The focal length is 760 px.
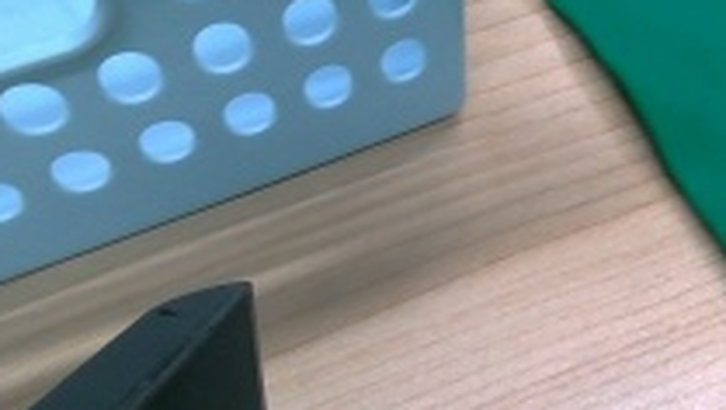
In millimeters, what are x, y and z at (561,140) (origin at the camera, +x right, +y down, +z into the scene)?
(43, -14, 160)

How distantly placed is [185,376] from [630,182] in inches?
4.15

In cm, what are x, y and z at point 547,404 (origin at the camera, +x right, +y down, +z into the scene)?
(3.2, 3.4, 12.5)

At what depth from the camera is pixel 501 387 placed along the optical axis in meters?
0.13

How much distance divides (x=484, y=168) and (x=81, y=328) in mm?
84

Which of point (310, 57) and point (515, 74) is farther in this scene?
point (515, 74)

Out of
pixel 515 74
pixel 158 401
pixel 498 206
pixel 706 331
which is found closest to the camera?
pixel 158 401

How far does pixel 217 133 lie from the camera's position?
146 millimetres

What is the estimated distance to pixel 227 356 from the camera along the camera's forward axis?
0.09m

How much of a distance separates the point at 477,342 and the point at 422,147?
4.9 centimetres

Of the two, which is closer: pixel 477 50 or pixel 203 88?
pixel 203 88

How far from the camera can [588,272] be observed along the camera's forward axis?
0.14 meters

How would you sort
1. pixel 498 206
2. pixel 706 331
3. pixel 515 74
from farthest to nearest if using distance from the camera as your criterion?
pixel 515 74 → pixel 498 206 → pixel 706 331

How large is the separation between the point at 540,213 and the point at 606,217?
1.3cm

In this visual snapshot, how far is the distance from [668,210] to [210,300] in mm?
97

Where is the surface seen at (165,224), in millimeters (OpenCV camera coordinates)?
(-39, 4, 162)

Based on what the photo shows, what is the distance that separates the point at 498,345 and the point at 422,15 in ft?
0.20

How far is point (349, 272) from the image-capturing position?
0.15 meters

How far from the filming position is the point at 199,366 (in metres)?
0.08

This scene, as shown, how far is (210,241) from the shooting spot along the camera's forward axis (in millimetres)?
158

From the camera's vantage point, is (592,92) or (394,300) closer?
(394,300)

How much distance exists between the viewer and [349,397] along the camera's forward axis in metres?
0.13

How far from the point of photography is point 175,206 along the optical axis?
0.16m
